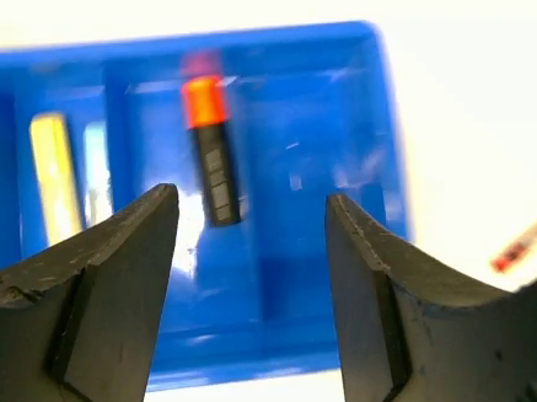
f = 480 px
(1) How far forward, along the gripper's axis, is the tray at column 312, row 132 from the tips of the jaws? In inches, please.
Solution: About 6.2 in.
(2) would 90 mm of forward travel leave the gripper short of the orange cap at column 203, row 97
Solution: Yep.
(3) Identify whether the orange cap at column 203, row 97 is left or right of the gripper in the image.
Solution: The orange cap at column 203, row 97? left.
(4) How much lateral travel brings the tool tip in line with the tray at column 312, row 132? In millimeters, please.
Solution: About 38 mm to the right.
